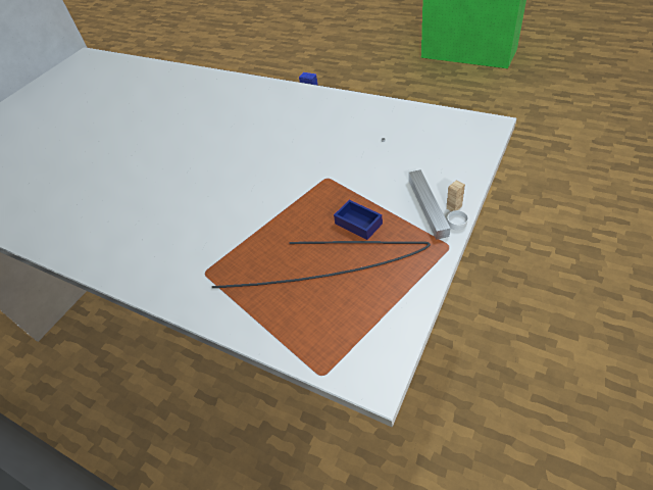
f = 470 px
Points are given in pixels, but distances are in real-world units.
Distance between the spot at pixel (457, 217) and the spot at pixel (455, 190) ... 6.1 centimetres
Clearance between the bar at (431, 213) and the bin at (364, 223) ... 8.7 centimetres
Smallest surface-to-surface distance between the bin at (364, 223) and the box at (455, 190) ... 13.5 centimetres
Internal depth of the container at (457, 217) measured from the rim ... 1.2 centimetres
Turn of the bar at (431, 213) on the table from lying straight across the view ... 79°
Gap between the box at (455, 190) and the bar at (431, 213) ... 2.0 centimetres
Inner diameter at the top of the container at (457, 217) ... 3.7 centimetres
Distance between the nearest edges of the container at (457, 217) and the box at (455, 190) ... 0.8 centimetres
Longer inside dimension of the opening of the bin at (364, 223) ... 7.3 centimetres
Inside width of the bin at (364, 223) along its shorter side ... 4.3 centimetres
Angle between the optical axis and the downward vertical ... 42°
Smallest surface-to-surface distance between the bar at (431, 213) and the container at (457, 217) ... 0.7 centimetres
